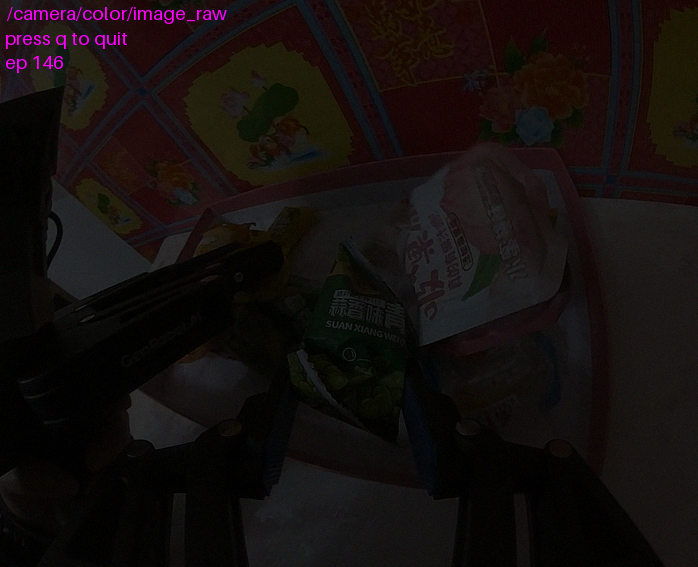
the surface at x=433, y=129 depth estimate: 164 mm.
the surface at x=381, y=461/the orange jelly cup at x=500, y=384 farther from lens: The surface at x=381, y=461.
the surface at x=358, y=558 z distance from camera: 106 mm.
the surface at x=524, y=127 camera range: 141 mm.
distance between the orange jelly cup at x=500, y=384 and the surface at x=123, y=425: 152 mm.
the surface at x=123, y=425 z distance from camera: 99 mm.
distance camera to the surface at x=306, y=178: 220 mm.
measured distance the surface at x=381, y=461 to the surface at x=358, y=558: 52 mm.
